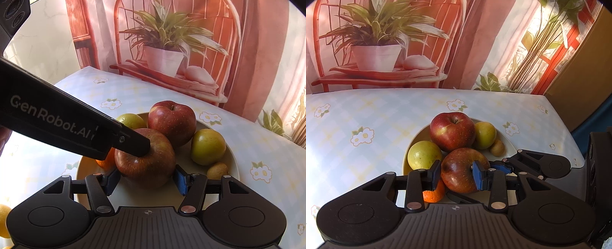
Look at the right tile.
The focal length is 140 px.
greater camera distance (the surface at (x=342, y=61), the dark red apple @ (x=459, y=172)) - the surface at (x=342, y=61)
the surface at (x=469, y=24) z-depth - 29.4 centimeters
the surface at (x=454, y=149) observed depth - 19.5 centimeters
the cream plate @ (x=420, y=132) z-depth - 21.5 centimeters
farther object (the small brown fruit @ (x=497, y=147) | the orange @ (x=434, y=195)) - the small brown fruit
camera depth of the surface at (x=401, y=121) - 25.0 centimeters
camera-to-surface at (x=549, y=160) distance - 15.4 centimeters
